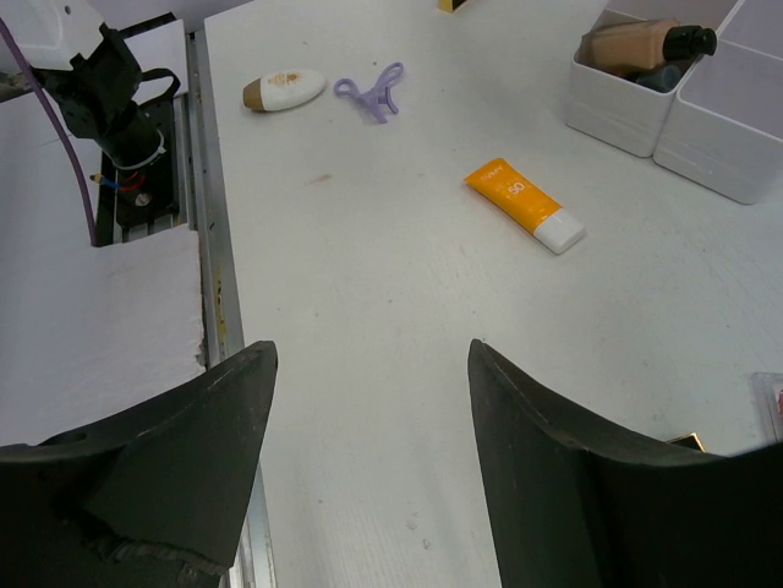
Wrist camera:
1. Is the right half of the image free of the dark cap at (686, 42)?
No
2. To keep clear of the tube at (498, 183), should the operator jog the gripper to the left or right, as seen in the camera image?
Left
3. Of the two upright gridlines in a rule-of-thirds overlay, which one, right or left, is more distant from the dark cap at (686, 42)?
Left
